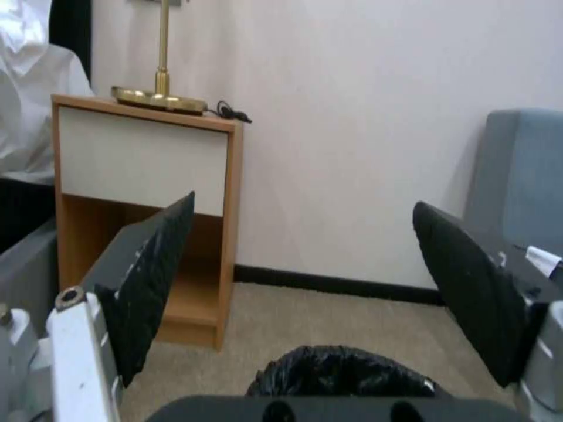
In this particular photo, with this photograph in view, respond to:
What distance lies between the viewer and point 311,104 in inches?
38.69

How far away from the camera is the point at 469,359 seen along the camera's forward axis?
2.864ft

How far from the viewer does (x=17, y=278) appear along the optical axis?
57.1cm

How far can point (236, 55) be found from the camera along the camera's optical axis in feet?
3.109

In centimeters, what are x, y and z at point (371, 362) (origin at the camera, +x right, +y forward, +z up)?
(10.8, 34.9, -14.0)

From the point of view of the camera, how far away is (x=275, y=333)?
2.762 ft

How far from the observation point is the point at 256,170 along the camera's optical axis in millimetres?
1009

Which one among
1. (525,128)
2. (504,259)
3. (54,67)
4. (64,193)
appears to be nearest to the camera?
(504,259)

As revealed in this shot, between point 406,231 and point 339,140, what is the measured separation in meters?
0.362

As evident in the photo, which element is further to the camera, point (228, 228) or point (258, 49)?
point (258, 49)

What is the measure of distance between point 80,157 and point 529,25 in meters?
1.375

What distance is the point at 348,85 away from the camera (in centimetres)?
97.7

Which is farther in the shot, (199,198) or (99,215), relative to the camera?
(99,215)

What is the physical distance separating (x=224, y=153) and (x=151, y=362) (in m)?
0.416

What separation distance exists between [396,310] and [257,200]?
1.931 ft

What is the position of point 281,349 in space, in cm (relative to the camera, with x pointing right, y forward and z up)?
(-0.3, 78.9, -28.9)

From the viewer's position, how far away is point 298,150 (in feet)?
3.299

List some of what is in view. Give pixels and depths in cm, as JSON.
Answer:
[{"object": "bin", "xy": [343, 370], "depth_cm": 34.7}]
